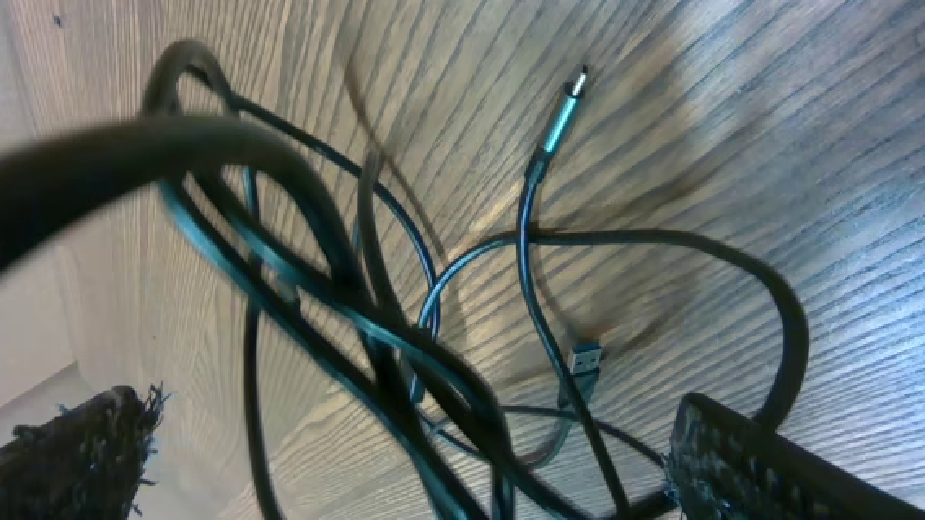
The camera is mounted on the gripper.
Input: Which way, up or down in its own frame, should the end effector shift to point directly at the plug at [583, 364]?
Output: down
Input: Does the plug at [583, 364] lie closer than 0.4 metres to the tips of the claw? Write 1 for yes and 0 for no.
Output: 1
